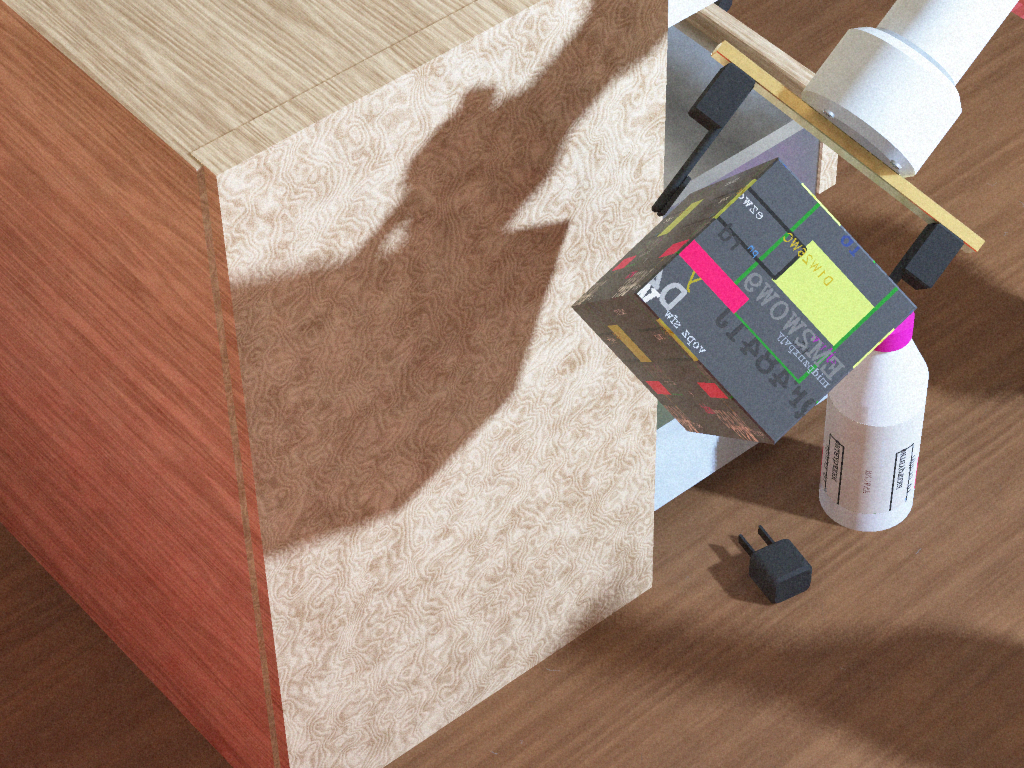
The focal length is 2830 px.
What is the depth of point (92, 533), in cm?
145.5
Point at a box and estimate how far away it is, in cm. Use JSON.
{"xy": [744, 306], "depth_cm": 104.6}
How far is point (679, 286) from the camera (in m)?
1.044
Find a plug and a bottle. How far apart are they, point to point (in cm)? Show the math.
Plug: at (777, 568), depth ≈ 151.7 cm
Bottle: at (875, 436), depth ≈ 150.7 cm
Gap across the image ≈ 8.7 cm
Depth gap = 151.7 - 150.7 = 1.0 cm
Distance = √(gap across the image² + depth gap²) = √(8.7² + 1.0²) = 8.8 cm
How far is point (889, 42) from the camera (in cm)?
113.7
